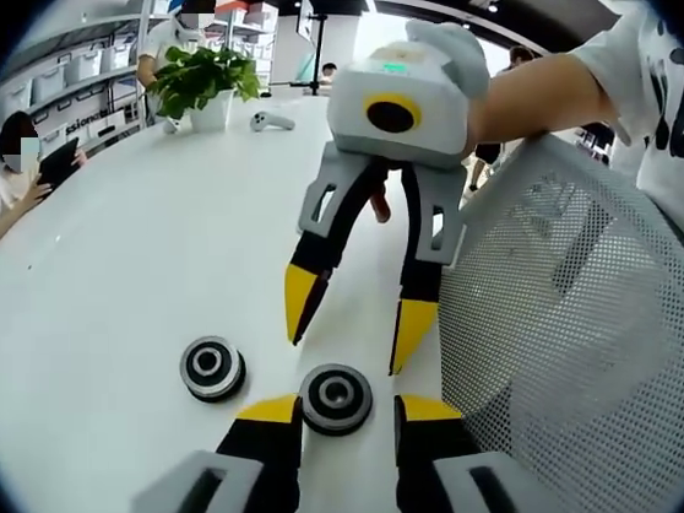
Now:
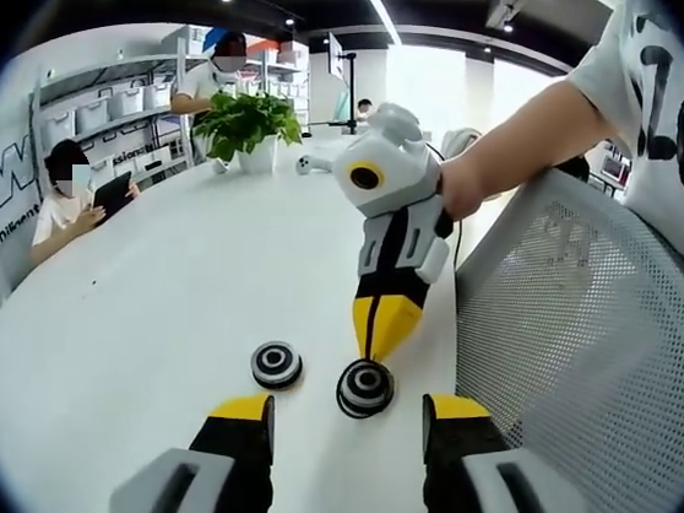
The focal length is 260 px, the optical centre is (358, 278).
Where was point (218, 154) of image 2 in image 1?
[169, 111]
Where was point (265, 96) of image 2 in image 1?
[225, 49]
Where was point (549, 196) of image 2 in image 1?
[547, 165]
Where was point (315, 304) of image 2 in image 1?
[261, 282]
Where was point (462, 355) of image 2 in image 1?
[442, 342]
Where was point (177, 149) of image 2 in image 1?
[131, 113]
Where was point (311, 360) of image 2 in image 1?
[257, 363]
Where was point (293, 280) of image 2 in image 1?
[235, 250]
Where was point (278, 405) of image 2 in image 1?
[221, 424]
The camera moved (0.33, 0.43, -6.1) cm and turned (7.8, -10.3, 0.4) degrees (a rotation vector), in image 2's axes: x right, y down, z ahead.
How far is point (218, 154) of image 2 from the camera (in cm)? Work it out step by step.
Match in image 1: (169, 111)
Lens distortion: too large to triangulate
Depth by eye: about 68.5 cm
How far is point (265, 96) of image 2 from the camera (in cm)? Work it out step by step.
Match in image 1: (225, 49)
Lens distortion: too large to triangulate
Depth by eye: about 68.2 cm
